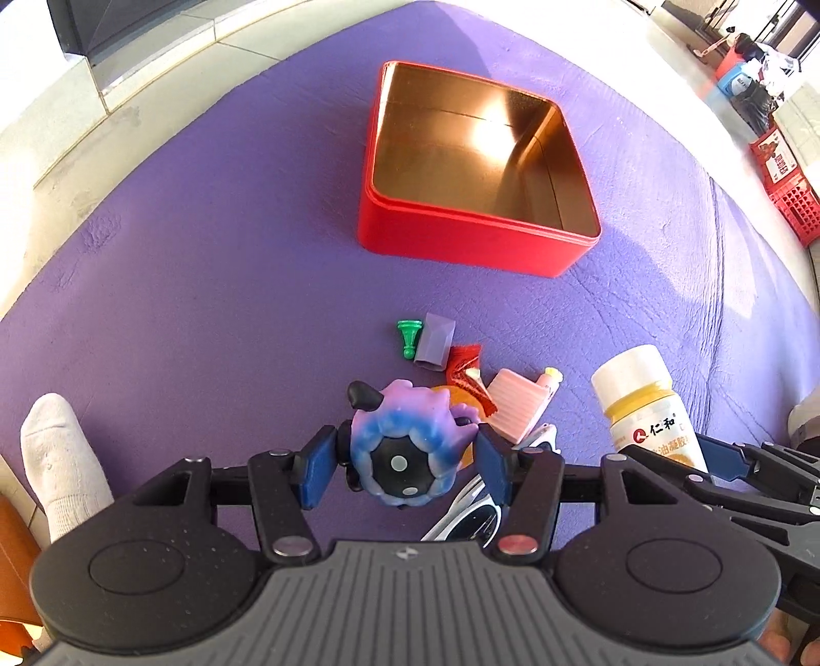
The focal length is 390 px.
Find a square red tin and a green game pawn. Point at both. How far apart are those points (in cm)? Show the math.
Square red tin: pixel (461, 240), depth ≈ 25.8 cm
Green game pawn: pixel (408, 336), depth ≈ 25.5 cm
Offset across the image ≈ 7.5 cm
Depth offset = 25.8 - 25.5 = 0.3 cm
Distance = √(offset across the image² + depth offset²) = √(7.5² + 0.3²) = 7.5 cm
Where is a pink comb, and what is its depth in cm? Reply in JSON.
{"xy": [512, 412], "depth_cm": 23.9}
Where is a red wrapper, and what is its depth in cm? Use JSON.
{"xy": [466, 367], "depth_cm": 24.3}
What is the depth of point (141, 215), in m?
0.25
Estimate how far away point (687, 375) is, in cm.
31.4
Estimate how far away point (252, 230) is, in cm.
26.5
